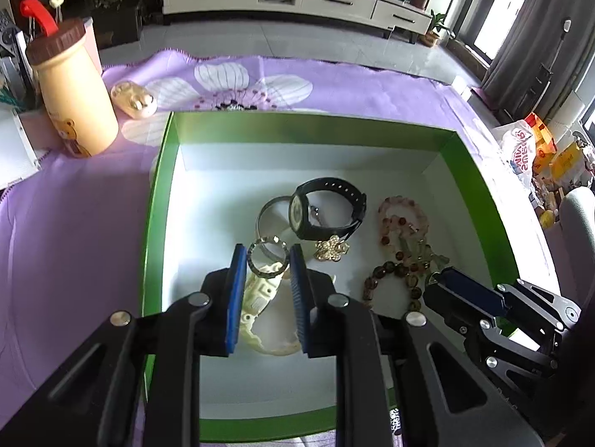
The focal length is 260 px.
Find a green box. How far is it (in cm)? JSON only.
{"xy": [166, 180], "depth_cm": 16.4}
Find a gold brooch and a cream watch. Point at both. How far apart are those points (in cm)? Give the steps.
Gold brooch: at (332, 249), depth ≈ 19.1 cm
Cream watch: at (263, 293), depth ≈ 14.3 cm
Offset in the image plane ≈ 5.5 cm
Depth offset = 19.1 - 14.3 = 4.8 cm
Straight-line distance = √(offset in the image plane² + depth offset²) = √(5.5² + 4.8²) = 7.3 cm
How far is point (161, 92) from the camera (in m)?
0.30
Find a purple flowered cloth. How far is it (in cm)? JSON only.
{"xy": [57, 213], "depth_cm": 18.8}
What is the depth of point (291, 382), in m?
0.14
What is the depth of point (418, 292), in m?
0.18
